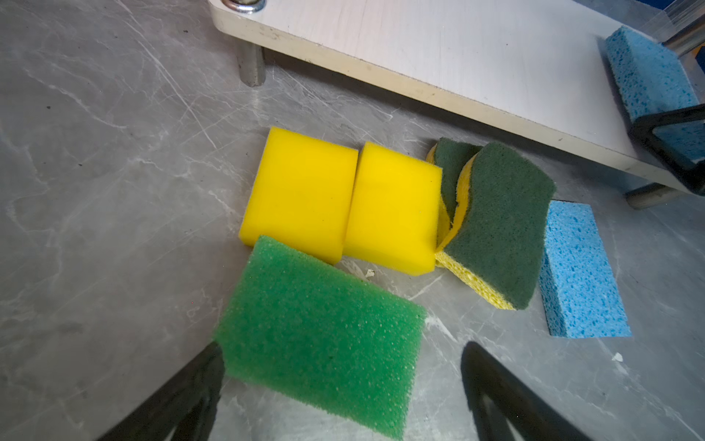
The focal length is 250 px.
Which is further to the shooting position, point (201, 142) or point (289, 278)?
point (201, 142)

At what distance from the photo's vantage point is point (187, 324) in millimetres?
162

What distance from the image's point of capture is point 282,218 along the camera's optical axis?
17.1 cm

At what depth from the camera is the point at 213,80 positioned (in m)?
0.221

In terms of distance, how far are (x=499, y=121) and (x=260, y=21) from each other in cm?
19.8

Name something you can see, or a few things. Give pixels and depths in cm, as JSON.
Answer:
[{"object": "yellow sponges", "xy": [301, 199], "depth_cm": 17.9}, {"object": "green sponge", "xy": [320, 328], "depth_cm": 14.0}, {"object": "floor", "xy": [96, 191], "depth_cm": 17.3}]

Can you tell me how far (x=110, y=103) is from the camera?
19.5 cm

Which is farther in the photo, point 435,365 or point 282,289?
point 435,365

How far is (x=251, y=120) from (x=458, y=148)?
0.190 metres

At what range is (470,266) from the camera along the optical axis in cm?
17.0

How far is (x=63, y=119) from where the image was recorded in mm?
183

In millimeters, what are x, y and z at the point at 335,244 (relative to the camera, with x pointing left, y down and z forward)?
(6, 19, 173)

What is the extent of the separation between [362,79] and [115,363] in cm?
24.0

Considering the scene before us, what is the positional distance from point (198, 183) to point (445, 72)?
210 mm

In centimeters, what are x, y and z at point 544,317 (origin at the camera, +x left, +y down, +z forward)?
(-18.5, 8.7, 22.7)

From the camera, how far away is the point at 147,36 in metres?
0.220

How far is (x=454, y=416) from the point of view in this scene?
7.16 inches

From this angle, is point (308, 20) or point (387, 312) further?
point (308, 20)
